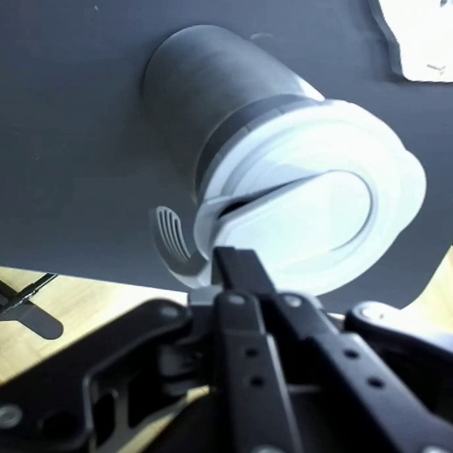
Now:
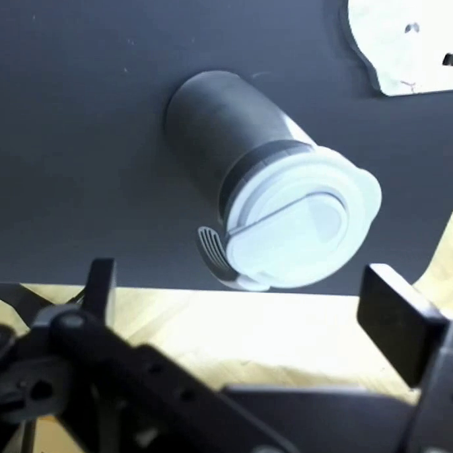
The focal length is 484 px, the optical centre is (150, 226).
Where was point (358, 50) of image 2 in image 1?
[381, 19]
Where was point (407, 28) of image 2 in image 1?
out of view
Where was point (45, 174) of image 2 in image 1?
out of view
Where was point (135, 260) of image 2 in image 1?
[89, 246]
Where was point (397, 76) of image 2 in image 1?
[424, 58]
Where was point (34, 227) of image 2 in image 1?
out of view
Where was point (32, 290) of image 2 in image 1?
out of view
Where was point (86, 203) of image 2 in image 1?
[35, 169]
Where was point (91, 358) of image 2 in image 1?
on the gripper
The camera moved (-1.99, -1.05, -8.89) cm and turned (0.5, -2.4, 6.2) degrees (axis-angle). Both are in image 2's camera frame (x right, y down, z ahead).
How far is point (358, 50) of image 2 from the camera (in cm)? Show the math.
In image 1: (381, 19)
Lens distortion: small
Corrected for the turn = (381, 19) rotated by (-0.5, 2.4, -6.2) degrees = (381, -5)
Disparity in y = -5 - 50 = -55 px
Pixels from centre = -5 - 226 = -231 px
Depth = (focal length × move down - pixels from centre × move ahead) / disparity = (484 × (-1.05) - (-231) × (-8.89)) / (-55) = (-508.2 - 2053.59) / (-55) = -2561.79 / (-55) = 46.6 cm
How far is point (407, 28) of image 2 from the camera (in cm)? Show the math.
In image 1: out of view, so can't triangulate
Depth ≈ 45.1 cm
